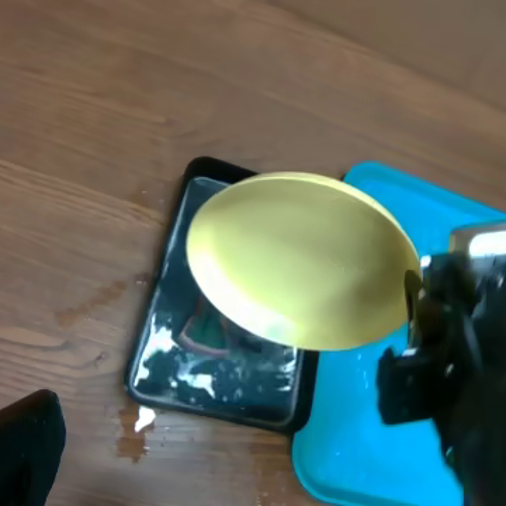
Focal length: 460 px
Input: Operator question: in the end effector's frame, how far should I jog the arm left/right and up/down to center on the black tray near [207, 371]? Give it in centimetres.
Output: 8.0 centimeters left; 24.2 centimeters down
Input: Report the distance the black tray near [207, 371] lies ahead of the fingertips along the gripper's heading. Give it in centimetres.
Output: 29.7 centimeters
